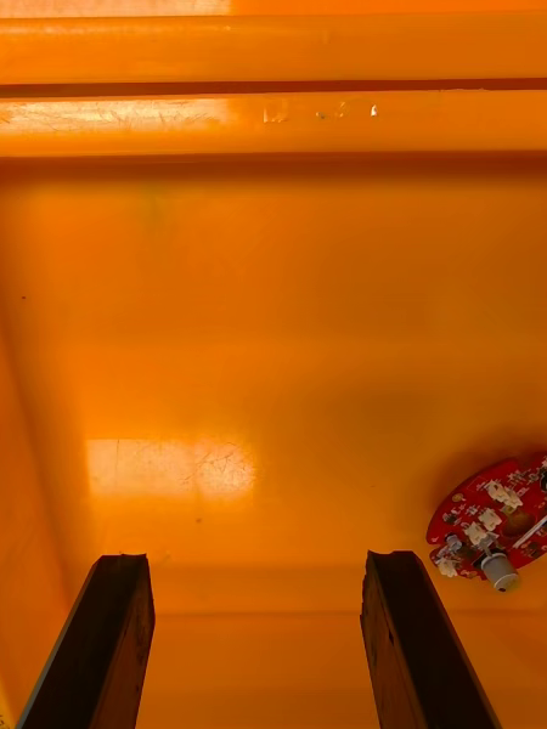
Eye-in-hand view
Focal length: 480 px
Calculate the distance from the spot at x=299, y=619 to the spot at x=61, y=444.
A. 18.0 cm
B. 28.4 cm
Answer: A. 18.0 cm
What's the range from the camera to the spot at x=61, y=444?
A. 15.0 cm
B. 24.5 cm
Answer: B. 24.5 cm
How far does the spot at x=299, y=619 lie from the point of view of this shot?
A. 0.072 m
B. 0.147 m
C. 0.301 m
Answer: C. 0.301 m
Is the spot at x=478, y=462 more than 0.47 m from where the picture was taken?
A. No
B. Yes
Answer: A. No
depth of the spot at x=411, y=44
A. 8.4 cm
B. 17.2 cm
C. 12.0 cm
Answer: C. 12.0 cm
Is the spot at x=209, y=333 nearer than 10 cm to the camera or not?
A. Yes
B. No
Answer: B. No
